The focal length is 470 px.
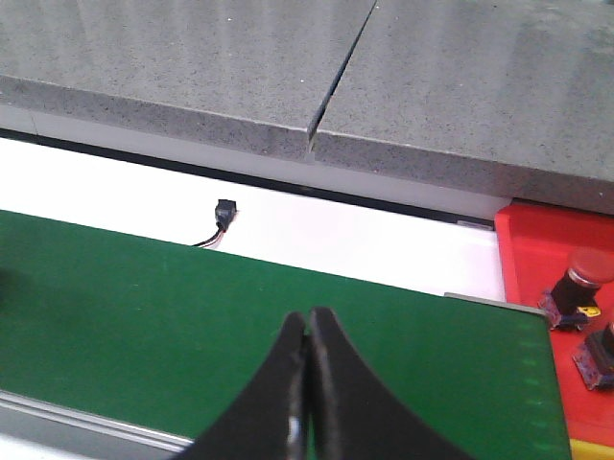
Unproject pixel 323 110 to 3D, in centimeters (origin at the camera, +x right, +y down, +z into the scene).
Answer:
(2.2, -12.2, 53.3)

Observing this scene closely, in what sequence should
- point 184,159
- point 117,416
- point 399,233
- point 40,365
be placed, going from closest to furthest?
point 117,416 < point 40,365 < point 399,233 < point 184,159

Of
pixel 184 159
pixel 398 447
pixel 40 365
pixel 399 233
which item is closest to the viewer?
pixel 398 447

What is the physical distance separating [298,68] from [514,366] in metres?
0.431

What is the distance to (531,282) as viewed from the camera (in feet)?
1.545

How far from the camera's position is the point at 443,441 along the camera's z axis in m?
0.063

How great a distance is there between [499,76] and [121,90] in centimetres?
46.7

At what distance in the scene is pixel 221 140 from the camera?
1.728ft

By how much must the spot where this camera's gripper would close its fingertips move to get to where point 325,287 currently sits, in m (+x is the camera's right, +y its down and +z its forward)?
(0.014, 0.021, 0.248)

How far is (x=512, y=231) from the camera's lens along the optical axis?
1.673 ft

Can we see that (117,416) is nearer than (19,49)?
Yes

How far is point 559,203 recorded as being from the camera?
1.569ft

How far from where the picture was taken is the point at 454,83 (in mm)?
592

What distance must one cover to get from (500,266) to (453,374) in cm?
20.5

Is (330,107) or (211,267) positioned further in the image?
(330,107)

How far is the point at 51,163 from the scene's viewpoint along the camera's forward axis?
0.582 m

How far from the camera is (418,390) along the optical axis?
1.010 feet

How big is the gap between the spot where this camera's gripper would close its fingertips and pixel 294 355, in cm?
2.6

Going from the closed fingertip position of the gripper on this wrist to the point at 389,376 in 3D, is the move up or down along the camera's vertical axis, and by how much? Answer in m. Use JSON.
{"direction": "down", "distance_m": 0.072}

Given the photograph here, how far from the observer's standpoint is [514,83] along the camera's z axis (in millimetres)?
602

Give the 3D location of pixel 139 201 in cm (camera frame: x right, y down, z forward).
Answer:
(-18.7, -2.0, 53.8)

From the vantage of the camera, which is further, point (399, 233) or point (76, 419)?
point (399, 233)

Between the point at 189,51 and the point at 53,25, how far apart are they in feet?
0.683

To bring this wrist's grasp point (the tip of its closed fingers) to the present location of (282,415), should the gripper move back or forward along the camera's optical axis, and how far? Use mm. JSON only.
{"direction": "back", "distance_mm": 45}

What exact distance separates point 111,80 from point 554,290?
0.512m

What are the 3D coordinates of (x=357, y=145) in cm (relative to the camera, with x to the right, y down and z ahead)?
(5.5, -7.7, 49.0)

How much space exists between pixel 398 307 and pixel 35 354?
25.2 centimetres
